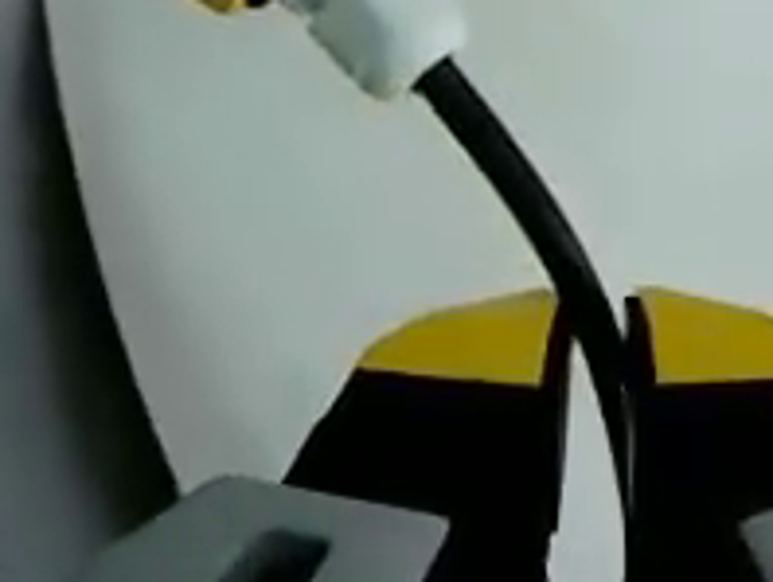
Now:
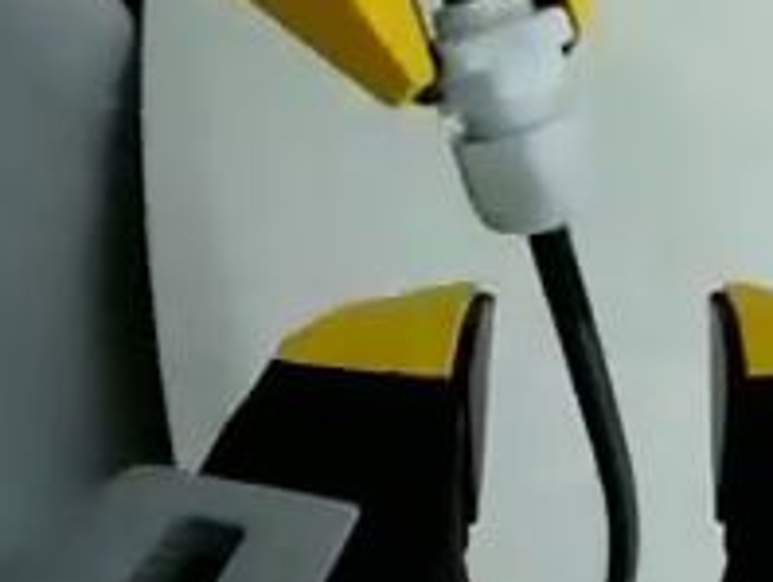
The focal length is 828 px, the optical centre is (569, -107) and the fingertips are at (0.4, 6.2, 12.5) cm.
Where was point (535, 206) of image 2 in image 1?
[385, 44]
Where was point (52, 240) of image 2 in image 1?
out of view
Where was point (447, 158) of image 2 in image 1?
[313, 45]
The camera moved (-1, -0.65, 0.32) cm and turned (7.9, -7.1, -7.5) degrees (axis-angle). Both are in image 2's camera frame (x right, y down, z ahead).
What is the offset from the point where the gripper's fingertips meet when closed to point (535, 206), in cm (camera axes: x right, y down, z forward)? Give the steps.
Same point in image 1: (385, 44)
Lens distortion: noticeable, but triangulation still works here
Without the rotation = (385, 44) rotated by (-7.9, 7.1, 7.5) degrees = (460, 142)
Parallax in x = 460 - 535 = -75 px
Pixels from centre = 460 - 569 = -109 px
Depth = (focal length · move right - pixels from centre · move ahead) / parallax = (828 · (-1) - (-109) · 0.32) / (-75) = (-828 - (-34.88)) / (-75) = -793.12 / (-75) = 10.6 cm
Right of the camera ≈ -0.4 cm
Down from the camera ≈ 4.2 cm
Offset = (right, down, depth) - fingertips = (-0.4, 4.2, 10.6) - (0.4, 6.2, 12.5) = (-0.8, -2.0, -1.9) cm
Between the fingers? no
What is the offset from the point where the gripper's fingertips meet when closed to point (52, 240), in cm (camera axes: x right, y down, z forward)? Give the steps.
Same point in image 1: out of view, so can't triangulate
Estimated depth ≈ 24.8 cm
Right of the camera ≈ -19.5 cm
Down from the camera ≈ 13.1 cm
Offset = (right, down, depth) - fingertips = (-19.5, 13.1, 24.8) - (0.4, 6.2, 12.5) = (-19.9, 6.9, 12.3) cm
Between the fingers? no
